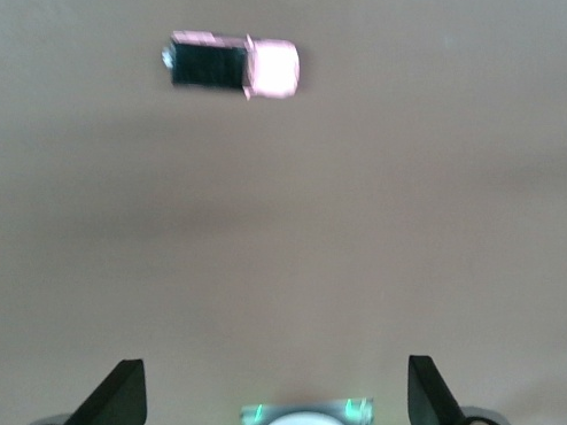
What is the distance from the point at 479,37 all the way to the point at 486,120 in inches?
3.48

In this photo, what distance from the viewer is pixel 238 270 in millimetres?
563

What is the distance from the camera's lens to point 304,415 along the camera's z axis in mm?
648

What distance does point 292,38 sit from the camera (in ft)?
1.493

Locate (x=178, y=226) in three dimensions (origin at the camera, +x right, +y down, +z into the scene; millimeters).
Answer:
(-126, 17, 543)

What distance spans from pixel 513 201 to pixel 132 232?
0.458 meters

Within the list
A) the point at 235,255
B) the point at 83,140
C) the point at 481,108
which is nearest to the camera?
the point at 481,108

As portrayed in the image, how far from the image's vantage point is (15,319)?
1.971 ft

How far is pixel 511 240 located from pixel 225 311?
1.218 ft

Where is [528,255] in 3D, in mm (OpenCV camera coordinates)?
(306, 54, 538)

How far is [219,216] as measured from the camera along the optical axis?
0.536m

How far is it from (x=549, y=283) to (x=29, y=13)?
67.3cm

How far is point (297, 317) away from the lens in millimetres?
586

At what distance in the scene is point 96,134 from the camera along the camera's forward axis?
503 millimetres

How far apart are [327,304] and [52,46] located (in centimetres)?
43.1

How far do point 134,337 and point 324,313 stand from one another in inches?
10.04

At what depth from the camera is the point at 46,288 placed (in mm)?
581

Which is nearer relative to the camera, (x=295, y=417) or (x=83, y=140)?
(x=83, y=140)

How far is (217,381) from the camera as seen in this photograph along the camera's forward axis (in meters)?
0.634

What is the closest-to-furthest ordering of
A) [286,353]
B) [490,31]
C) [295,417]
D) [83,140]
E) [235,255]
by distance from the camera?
[490,31]
[83,140]
[235,255]
[286,353]
[295,417]

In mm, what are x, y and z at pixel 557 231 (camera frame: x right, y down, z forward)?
(335, 23, 524)

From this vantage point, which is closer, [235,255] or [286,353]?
[235,255]

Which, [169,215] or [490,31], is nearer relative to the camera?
[490,31]
